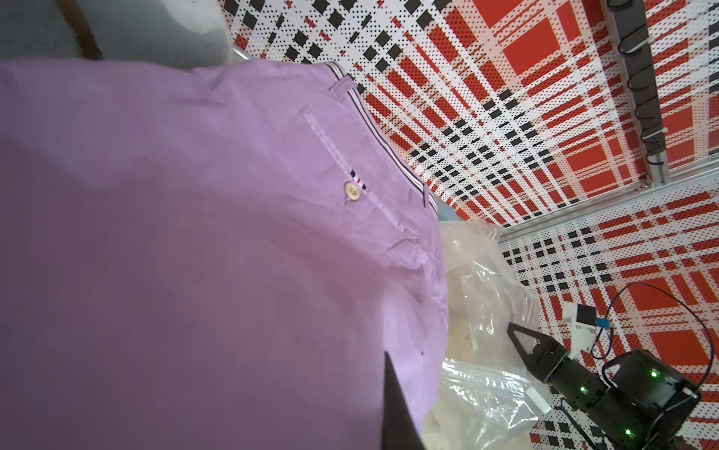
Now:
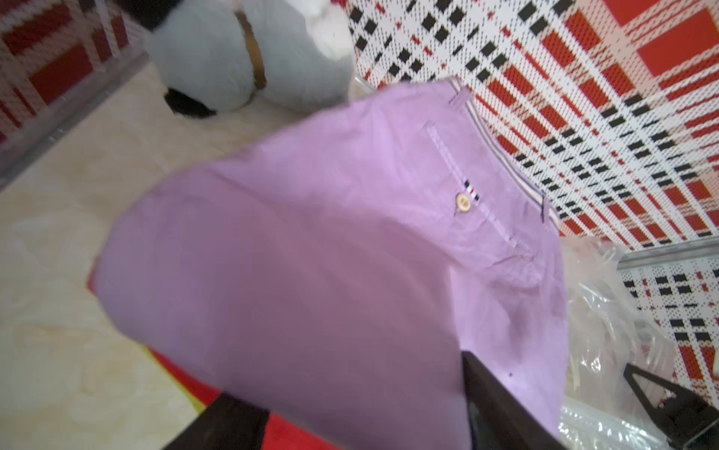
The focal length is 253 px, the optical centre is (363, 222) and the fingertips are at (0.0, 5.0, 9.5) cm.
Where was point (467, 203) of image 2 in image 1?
[356, 192]
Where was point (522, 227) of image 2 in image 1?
[407, 212]
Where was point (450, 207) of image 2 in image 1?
[340, 196]
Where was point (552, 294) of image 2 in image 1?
[434, 273]
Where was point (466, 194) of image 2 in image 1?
[354, 184]
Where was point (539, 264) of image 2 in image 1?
[423, 245]
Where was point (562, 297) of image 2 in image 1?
[443, 274]
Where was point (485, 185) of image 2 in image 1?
[371, 174]
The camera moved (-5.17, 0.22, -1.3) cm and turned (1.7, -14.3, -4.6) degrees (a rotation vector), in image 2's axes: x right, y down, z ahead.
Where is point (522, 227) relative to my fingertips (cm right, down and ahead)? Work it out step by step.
Match in image 1: (407, 212)
Lens distortion: small
Corrected for the turn = (407, 212) rotated by (-1.7, 14.3, 4.6) degrees = (477, 226)
Parallax in x = 477 − 522 = -45 px
Pixels from centre = 477 − 363 = 114 px
Depth = (focal length × move right − pixels from centre × move ahead) ÷ parallax = (253 × (-5.17) − 114 × (-1.3)) ÷ (-45) = (-1308.01 − (-148.2)) ÷ (-45) = -1159.81 ÷ (-45) = 25.8 cm
Right of the camera = (x − centre x) × depth ÷ focal length = (522 − 363) × 25.8 ÷ 253 = 16.2 cm
Down from the camera = (y − centre y) × depth ÷ focal length = (227 − 222) × 25.8 ÷ 253 = 0.5 cm
From the fingertips = (right, down, depth) − fingertips = (16.2, 0.5, 25.8) − (0.0, 5.0, 9.5) = (16.2, -4.5, 16.3) cm
Between the fingers? no
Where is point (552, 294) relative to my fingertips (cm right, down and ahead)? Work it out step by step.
Match in image 1: (434, 273)
Lens distortion: small
Corrected for the turn = (434, 273) rotated by (-1.7, 14.3, 4.6) degrees = (504, 296)
Parallax in x = 504 − 552 = -48 px
Pixels from centre = 504 − 363 = 141 px
Depth = (focal length × move right − pixels from centre × move ahead) ÷ parallax = (253 × (-5.17) − 141 × (-1.3)) ÷ (-48) = (-1308.01 − (-183.3)) ÷ (-48) = -1124.71 ÷ (-48) = 23.4 cm
Right of the camera ≈ 17.5 cm
Down from the camera ≈ 6.3 cm
From the fingertips = (right, down, depth) − fingertips = (17.5, 6.3, 23.4) − (0.0, 5.0, 9.5) = (17.5, 1.3, 13.9) cm
Between the fingers? no
